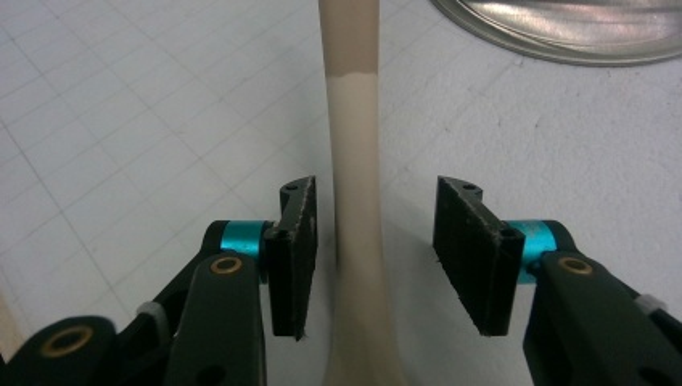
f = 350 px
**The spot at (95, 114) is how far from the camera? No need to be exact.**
The spot at (95, 114) sits about 0.15 meters away.

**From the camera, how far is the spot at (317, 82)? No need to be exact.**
About 0.15 meters from the camera.

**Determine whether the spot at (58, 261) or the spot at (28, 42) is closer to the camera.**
Closer: the spot at (58, 261)

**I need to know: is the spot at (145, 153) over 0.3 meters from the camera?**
No

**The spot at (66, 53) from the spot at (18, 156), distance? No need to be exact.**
Close to 0.06 meters.

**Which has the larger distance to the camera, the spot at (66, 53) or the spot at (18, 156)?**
The spot at (66, 53) is deeper.

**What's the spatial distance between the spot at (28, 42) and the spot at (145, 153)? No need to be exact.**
roughly 0.11 meters

